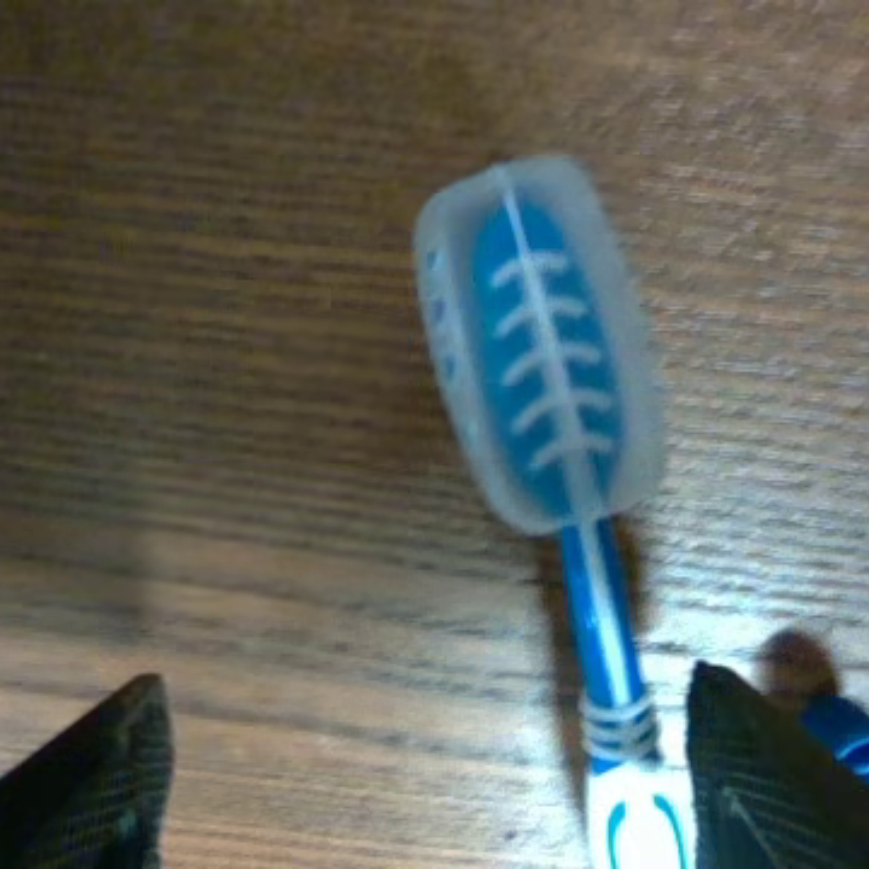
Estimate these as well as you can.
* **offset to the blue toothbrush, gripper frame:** 13 mm to the right / 50 mm up / 1 mm forward
